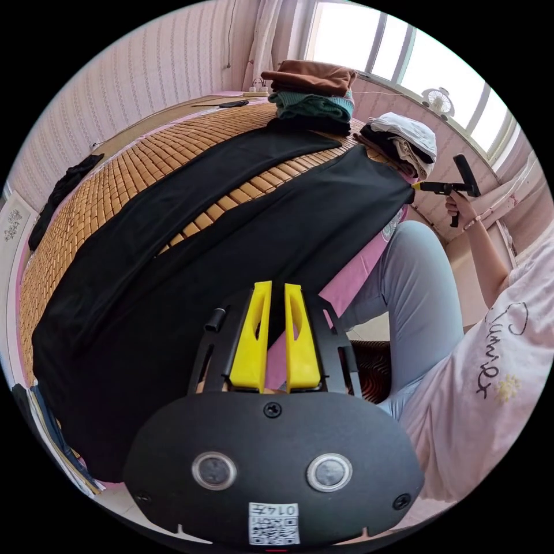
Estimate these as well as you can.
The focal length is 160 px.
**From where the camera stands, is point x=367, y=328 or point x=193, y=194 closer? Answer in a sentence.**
Point x=193, y=194 sits closer.

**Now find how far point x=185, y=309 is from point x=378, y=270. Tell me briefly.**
roughly 0.485 m

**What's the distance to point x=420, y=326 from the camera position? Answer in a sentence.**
It's 0.318 m away.

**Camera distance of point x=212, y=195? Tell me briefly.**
Roughly 0.298 m.

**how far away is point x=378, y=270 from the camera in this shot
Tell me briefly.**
0.423 m from the camera.

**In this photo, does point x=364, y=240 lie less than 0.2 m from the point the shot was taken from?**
No

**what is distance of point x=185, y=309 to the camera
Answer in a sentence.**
The camera is 0.210 m from point x=185, y=309.

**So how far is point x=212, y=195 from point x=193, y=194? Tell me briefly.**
Looks like 0.049 m.

